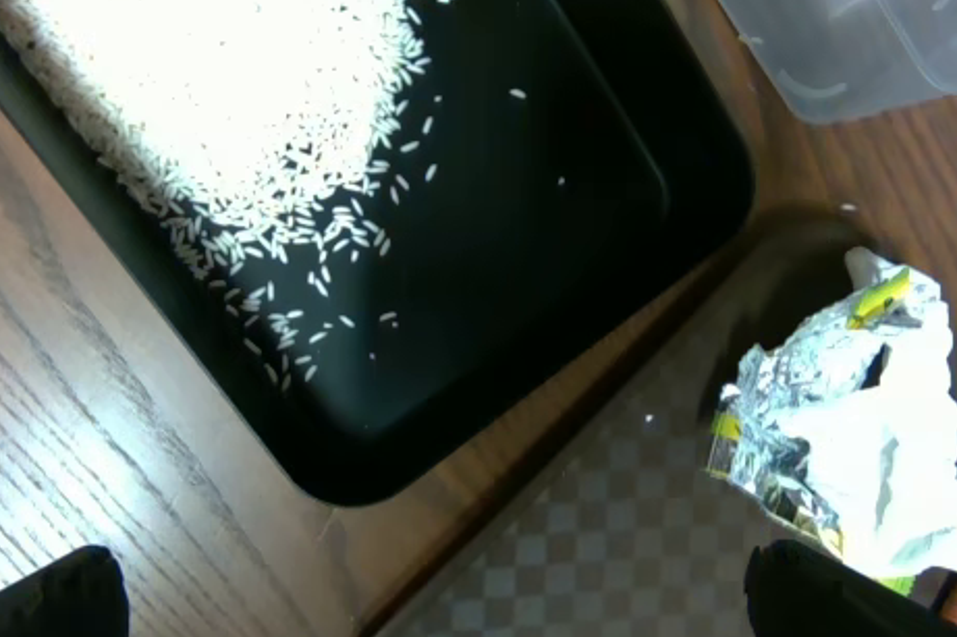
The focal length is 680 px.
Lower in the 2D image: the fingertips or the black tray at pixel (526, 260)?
The fingertips.
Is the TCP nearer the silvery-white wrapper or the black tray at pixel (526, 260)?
The black tray.
